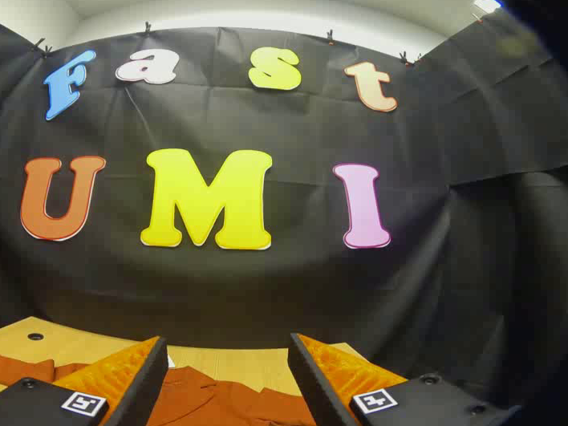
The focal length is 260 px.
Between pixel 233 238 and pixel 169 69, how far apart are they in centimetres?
72.0

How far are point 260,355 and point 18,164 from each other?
1.099m

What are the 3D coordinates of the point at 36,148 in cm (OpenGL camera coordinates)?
(-81.3, 27.6, -54.3)

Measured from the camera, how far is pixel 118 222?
62.5 cm

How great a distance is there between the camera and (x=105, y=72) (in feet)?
2.084

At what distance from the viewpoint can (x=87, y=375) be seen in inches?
2.53

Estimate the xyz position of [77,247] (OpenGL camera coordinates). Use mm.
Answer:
(-593, -110, -567)

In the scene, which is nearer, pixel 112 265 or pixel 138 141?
pixel 112 265

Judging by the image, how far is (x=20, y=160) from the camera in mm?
515

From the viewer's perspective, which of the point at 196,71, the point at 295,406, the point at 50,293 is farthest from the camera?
the point at 196,71

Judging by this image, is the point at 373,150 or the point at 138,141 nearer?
the point at 138,141

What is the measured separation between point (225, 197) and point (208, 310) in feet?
1.216

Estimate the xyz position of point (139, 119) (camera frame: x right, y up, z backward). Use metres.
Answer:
(-0.442, 0.350, -0.680)

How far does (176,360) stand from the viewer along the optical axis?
54.6 cm

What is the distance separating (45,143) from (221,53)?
2.451 feet

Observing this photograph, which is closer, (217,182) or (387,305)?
(217,182)

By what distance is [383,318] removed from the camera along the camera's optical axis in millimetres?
808

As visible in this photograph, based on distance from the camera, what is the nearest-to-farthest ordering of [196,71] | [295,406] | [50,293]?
[295,406], [50,293], [196,71]

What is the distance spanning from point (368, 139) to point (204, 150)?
1.922ft

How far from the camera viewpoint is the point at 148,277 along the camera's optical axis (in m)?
0.625

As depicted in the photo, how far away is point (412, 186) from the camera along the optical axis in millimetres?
892

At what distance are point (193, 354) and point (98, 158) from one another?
28.96 inches

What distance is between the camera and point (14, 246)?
48.3 centimetres
